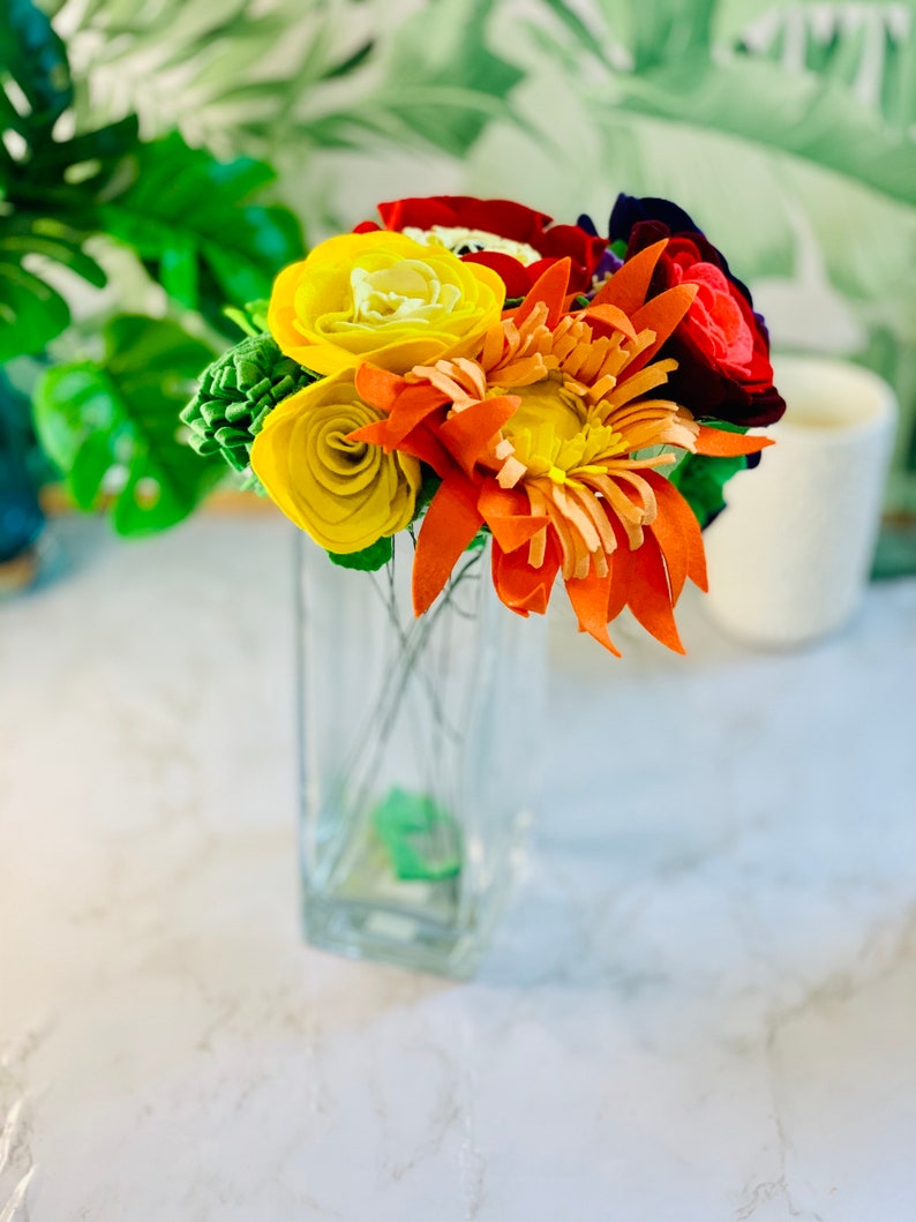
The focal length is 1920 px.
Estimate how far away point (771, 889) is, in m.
0.85
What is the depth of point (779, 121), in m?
0.96
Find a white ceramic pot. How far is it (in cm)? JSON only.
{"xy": [804, 508], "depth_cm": 94.4}
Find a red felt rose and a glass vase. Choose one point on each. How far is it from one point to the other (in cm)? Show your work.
Red felt rose: at (501, 227), depth ≈ 69.8 cm
Glass vase: at (412, 757), depth ≈ 78.4 cm
Difference across the image ≈ 20.2 cm
Depth difference = 78.4 − 69.8 = 8.6 cm
Distance = √(difference across the image² + depth difference²) = √(20.2² + 8.6²) = 22.0 cm
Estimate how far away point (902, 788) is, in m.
0.91
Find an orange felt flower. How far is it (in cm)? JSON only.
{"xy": [558, 455], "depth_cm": 62.2}
